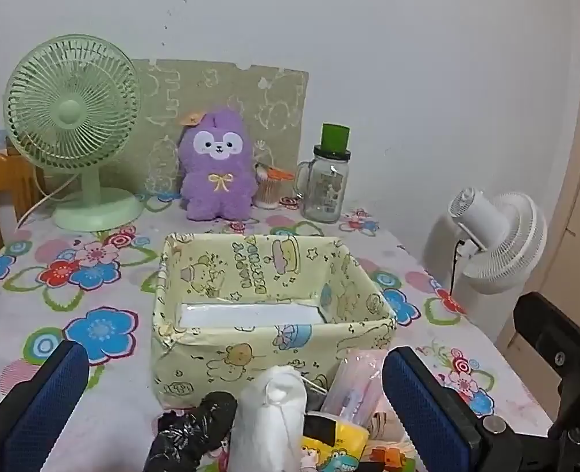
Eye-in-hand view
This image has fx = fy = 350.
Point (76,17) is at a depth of 20 in.
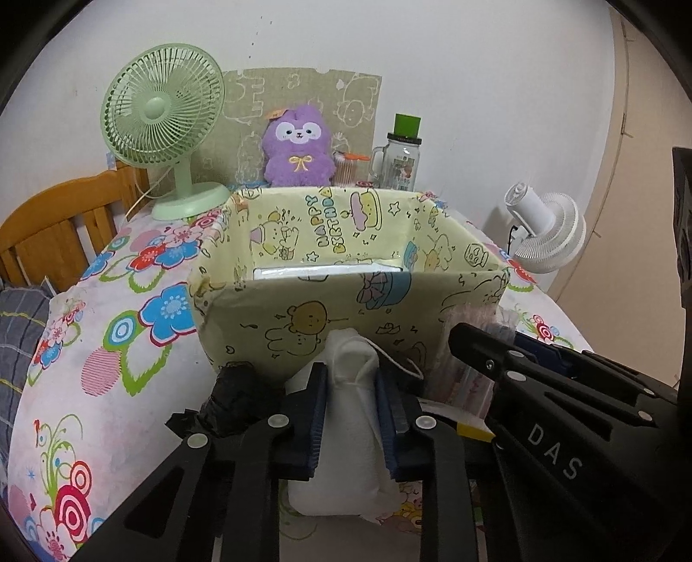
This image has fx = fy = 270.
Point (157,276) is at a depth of 11 in.
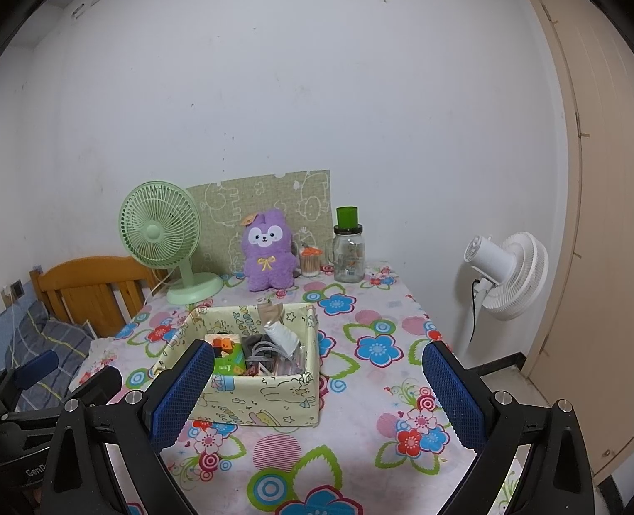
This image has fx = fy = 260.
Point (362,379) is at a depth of 14 in.
